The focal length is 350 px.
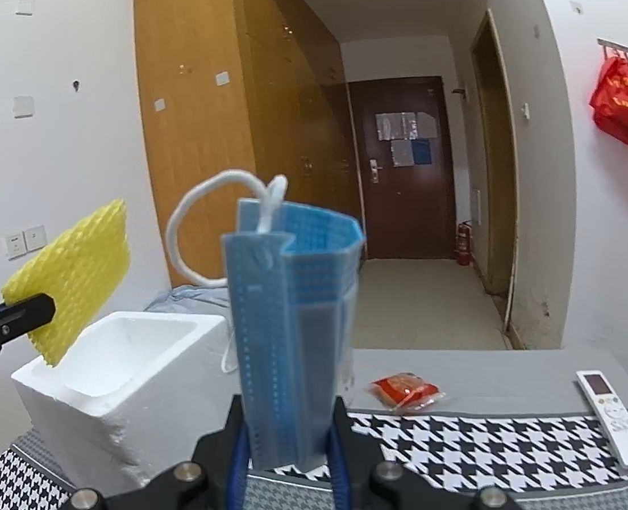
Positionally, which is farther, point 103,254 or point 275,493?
point 275,493

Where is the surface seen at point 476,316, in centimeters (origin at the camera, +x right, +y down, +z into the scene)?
(116.7, 39.7, 227.3)

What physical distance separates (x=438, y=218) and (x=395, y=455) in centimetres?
361.9

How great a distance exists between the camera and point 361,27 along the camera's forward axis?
3.026m

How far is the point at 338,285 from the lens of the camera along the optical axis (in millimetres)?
78

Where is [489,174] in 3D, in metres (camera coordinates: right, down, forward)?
(1.351, -0.673, 2.422)

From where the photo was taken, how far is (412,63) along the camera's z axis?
3302 millimetres

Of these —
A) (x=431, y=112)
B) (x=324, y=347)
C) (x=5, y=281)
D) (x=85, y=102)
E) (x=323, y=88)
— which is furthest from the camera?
(x=431, y=112)

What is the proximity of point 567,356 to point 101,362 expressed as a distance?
67.6cm

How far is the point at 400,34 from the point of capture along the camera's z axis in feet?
10.548

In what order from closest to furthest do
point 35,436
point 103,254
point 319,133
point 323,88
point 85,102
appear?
point 103,254 → point 35,436 → point 85,102 → point 319,133 → point 323,88

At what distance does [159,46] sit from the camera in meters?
1.387

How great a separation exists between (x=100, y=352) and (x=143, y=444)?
0.185m

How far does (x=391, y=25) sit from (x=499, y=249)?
95.88 inches

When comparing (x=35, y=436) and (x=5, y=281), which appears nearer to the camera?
(x=35, y=436)

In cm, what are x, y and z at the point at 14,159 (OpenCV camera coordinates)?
(-104.1, -40.6, 87.1)

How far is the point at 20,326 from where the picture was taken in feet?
0.453

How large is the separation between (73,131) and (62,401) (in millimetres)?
1380

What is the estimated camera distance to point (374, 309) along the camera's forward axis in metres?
2.564

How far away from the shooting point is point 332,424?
9.6cm

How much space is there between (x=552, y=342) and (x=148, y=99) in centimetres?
216.6

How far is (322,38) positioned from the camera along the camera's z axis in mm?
2732
